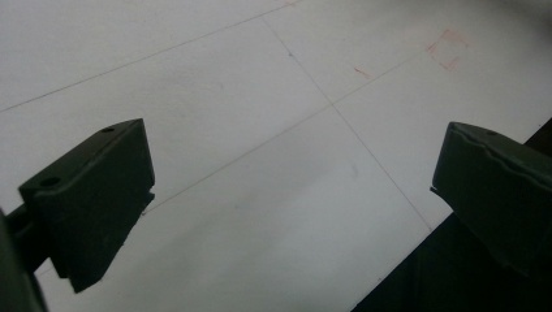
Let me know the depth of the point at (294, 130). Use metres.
0.191
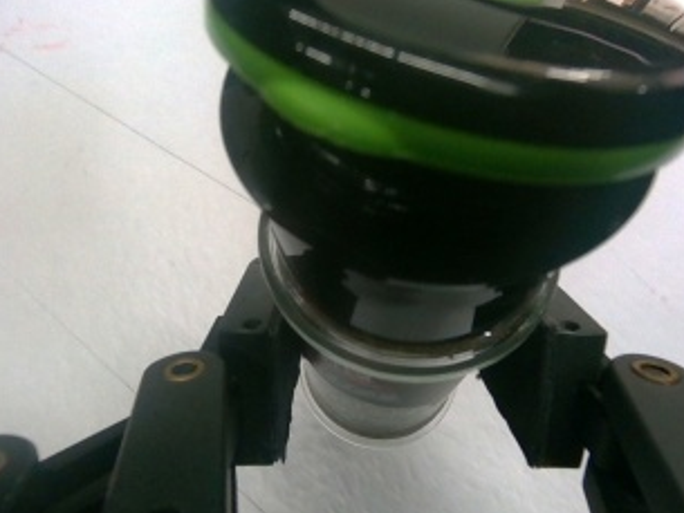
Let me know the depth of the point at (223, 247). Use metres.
0.214
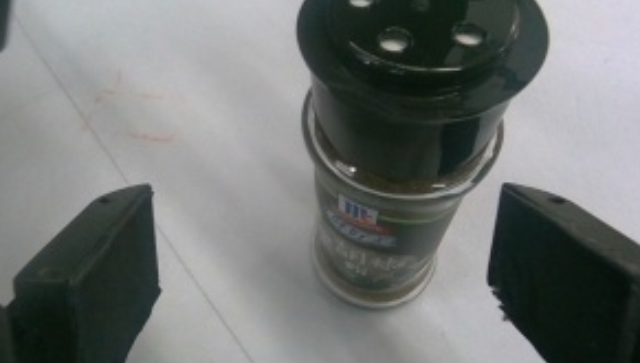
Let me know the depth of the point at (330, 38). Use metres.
0.081
